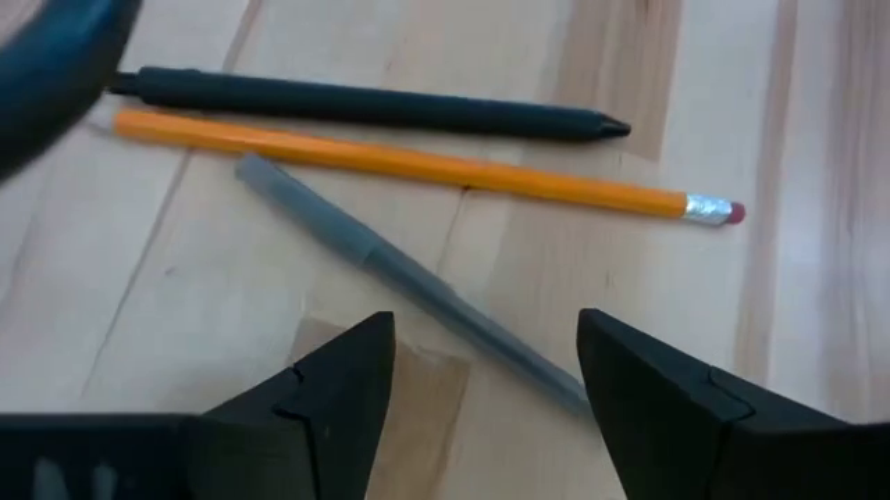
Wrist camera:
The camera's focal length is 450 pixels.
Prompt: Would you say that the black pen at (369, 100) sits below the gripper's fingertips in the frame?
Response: no

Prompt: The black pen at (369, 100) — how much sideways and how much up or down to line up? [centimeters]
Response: 3.2 centimeters left, 5.3 centimeters up

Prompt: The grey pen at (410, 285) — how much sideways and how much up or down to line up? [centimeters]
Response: 2.0 centimeters left, 0.6 centimeters up

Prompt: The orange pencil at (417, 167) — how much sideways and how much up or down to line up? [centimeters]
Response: 1.9 centimeters left, 3.5 centimeters up

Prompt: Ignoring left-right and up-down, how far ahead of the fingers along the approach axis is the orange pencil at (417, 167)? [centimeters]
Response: 3.0 centimeters

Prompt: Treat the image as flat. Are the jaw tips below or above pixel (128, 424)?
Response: above

